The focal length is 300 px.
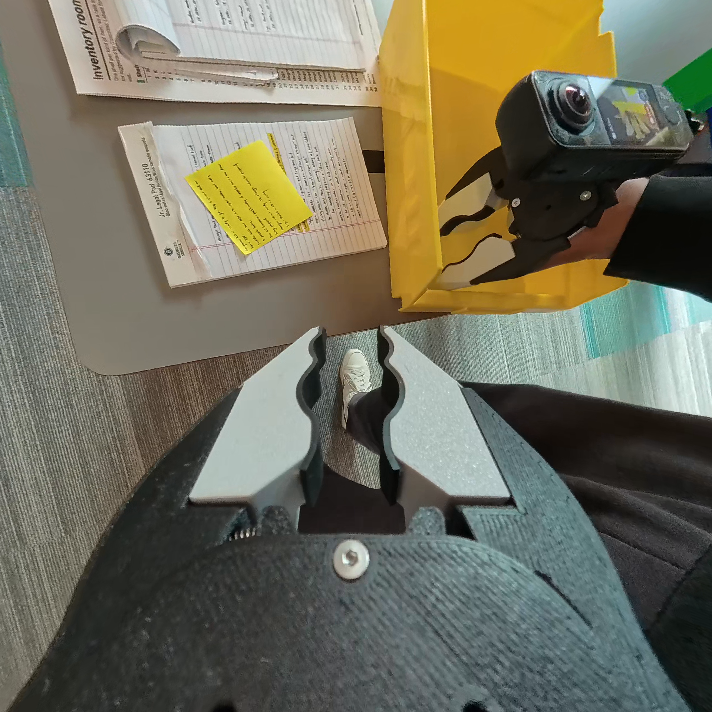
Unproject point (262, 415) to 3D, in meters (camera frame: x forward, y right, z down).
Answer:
(0.083, -0.026, 0.017)

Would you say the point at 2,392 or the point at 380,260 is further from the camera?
the point at 2,392

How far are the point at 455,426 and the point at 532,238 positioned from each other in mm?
197

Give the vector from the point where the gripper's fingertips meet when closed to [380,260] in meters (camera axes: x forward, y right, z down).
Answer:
(0.157, 0.025, -0.084)

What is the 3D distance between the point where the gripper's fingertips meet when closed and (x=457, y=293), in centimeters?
16.4

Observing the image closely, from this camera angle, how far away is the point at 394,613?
4.4cm

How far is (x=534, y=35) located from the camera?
0.312 metres

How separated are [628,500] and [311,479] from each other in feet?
0.807

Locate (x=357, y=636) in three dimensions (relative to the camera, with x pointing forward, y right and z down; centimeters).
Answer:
(4.2, 0.0, 3.9)

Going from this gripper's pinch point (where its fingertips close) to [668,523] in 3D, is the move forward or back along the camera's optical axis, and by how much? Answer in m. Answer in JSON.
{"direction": "forward", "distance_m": 0.028}

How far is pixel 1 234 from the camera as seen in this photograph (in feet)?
2.501

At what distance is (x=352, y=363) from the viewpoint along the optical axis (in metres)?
1.020

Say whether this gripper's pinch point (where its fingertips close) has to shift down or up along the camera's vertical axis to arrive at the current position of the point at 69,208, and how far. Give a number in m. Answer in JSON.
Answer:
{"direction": "up", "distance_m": 0.096}

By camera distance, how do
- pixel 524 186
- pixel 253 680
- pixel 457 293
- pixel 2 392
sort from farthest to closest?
pixel 2 392 → pixel 457 293 → pixel 524 186 → pixel 253 680

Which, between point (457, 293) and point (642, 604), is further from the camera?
point (457, 293)

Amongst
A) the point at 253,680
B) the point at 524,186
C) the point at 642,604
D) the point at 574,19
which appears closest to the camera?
the point at 253,680

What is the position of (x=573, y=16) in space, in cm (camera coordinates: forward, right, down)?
(29.8, 21.7, -33.9)

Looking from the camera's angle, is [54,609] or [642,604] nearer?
[642,604]

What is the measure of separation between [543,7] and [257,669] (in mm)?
493

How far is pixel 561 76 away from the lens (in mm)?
138

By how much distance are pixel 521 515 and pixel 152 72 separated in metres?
0.378

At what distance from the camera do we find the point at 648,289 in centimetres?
166.8

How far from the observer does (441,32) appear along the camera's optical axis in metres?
0.304

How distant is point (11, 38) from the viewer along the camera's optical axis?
214 millimetres

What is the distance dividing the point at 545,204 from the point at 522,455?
205 mm

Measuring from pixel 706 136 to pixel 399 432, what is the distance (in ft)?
2.839

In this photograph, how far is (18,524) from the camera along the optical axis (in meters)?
0.756
